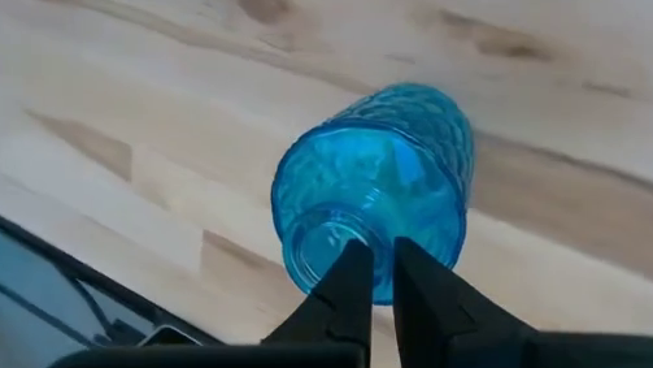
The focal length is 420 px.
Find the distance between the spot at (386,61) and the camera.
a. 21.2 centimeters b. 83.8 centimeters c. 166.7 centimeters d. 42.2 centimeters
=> a
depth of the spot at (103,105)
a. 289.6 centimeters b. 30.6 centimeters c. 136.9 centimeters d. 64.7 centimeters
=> b
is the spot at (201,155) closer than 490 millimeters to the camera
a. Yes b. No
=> a
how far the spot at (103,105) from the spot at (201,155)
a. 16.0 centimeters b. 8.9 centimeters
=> b
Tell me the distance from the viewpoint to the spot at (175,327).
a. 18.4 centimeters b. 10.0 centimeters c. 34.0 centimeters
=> c
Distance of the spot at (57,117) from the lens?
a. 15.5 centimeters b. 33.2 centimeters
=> b
